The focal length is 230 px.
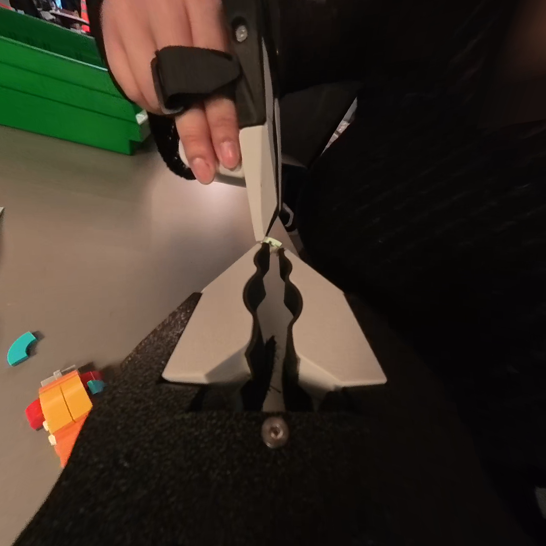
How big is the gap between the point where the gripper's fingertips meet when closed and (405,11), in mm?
241

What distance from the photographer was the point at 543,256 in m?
0.113

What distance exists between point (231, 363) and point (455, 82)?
23.2 cm

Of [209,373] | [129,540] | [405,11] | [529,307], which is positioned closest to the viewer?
[129,540]

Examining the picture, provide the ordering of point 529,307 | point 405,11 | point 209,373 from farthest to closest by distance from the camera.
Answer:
point 405,11
point 529,307
point 209,373

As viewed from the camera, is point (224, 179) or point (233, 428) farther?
point (224, 179)

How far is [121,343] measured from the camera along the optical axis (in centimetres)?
16.2

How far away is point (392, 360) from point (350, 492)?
0.038 metres

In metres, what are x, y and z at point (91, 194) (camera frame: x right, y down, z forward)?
(-0.210, -0.090, 0.266)

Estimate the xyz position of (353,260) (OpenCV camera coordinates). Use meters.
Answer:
(0.069, -0.011, 0.196)

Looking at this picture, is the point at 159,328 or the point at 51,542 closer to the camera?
the point at 51,542

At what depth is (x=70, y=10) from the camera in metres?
3.570

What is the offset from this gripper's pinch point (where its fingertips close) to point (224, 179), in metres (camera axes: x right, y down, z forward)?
(-0.034, -0.049, 0.005)

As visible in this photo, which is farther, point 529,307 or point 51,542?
point 529,307

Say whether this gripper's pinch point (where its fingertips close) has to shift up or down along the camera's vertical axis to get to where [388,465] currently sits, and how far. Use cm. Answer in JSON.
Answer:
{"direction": "down", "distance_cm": 5.3}

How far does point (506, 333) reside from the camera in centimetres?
12.2

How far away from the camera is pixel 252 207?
0.140 m

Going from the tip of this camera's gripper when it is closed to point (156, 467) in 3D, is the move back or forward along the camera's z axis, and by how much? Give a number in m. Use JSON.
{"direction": "back", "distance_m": 0.108}

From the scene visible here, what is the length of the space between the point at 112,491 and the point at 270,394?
0.451 feet

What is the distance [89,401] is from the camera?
4.43 inches

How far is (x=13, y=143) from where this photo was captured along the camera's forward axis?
291 mm

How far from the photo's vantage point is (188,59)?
108mm

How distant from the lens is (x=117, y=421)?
55mm

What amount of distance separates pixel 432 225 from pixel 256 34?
144 millimetres

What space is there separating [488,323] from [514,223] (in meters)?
0.055

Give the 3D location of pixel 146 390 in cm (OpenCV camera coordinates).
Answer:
(-3.4, 3.1, 6.1)

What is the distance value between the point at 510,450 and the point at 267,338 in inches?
6.51
